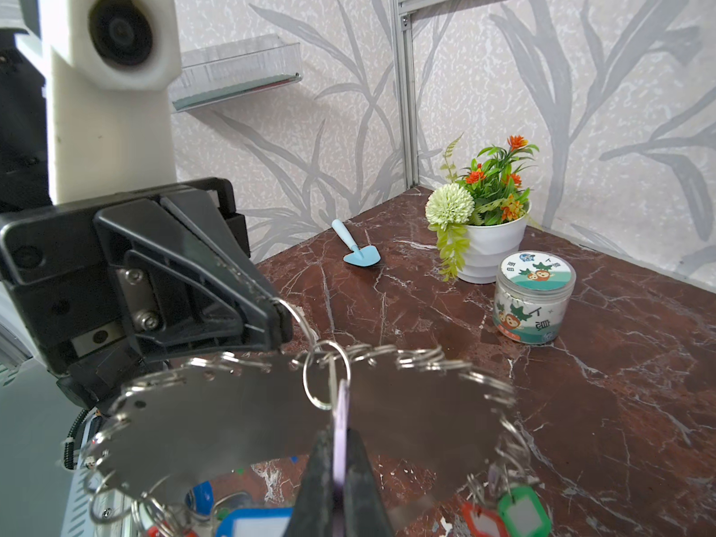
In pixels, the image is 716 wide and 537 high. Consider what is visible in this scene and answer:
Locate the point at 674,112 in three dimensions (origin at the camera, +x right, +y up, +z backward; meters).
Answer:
(0.420, 0.195, -0.441)

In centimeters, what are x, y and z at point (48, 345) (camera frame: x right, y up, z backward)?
(-12.2, -2.8, -10.9)

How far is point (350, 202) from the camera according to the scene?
86.9cm

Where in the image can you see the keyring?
(204, 419)

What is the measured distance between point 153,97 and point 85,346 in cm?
10.4

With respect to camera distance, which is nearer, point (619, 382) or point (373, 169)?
point (619, 382)

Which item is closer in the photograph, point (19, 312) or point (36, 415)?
point (19, 312)

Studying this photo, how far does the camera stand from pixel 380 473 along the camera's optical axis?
1.079 feet

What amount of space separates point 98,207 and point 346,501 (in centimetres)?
12.7

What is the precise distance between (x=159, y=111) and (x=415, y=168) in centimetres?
84.6

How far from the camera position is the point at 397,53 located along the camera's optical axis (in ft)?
2.473

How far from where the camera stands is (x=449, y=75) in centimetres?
69.7

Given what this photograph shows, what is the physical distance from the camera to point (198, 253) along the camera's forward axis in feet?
0.347

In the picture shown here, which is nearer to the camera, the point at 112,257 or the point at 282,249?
the point at 112,257

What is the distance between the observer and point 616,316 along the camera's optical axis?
0.438 m

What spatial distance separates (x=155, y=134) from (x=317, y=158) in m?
0.670

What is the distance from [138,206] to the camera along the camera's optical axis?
116mm

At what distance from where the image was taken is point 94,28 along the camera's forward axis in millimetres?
88

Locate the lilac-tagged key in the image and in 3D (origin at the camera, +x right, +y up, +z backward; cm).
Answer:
[341,408], at (-0.5, -3.8, -8.7)
